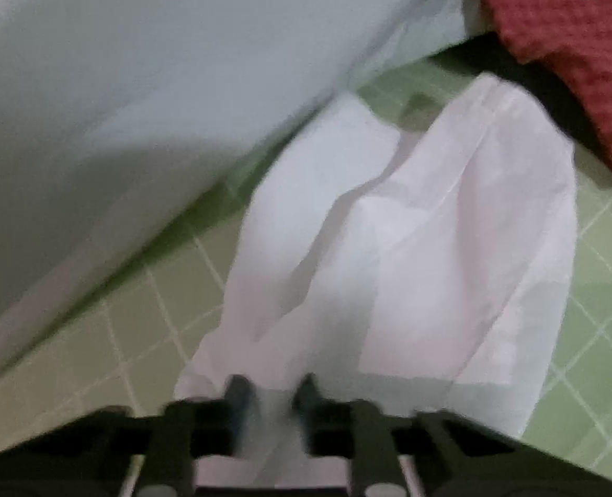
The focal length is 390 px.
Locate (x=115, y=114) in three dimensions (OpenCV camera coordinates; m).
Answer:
(-0.093, -0.070, 0.171)

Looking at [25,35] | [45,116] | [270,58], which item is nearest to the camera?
[25,35]

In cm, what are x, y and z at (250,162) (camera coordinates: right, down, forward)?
(-3.4, -5.4, 23.6)

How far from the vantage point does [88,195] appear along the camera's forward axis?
18.9 centimetres

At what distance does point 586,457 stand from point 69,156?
26.7 cm

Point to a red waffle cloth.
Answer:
(596,76)

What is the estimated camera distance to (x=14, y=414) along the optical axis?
0.175 metres

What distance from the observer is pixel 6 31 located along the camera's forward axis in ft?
0.352

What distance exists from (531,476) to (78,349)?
0.215 meters

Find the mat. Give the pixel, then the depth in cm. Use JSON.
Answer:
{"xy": [110, 369], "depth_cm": 17.4}

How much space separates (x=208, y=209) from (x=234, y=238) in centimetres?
3.2

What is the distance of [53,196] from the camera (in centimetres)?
17.7

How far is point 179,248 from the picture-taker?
20.9cm

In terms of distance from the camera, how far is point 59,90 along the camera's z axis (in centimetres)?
14.5

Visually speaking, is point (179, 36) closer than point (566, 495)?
No

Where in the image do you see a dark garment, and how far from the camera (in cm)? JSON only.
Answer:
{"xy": [528, 81], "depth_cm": 23.3}

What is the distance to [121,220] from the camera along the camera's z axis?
0.672 ft

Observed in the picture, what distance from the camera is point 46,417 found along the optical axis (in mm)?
168

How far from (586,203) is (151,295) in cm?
23.3
